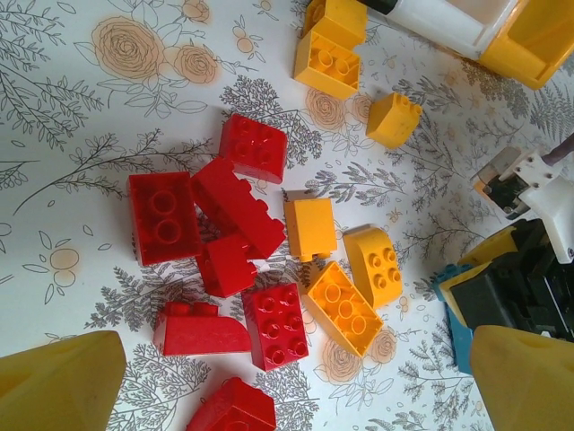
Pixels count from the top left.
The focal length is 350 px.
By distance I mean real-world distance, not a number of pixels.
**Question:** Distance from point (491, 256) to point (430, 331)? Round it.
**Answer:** 9 cm

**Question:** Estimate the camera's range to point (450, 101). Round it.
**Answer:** 37 cm

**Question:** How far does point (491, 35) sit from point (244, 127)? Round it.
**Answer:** 27 cm

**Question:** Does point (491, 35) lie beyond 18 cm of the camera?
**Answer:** yes

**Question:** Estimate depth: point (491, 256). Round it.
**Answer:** 30 cm

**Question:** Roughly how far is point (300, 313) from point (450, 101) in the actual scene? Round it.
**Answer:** 29 cm

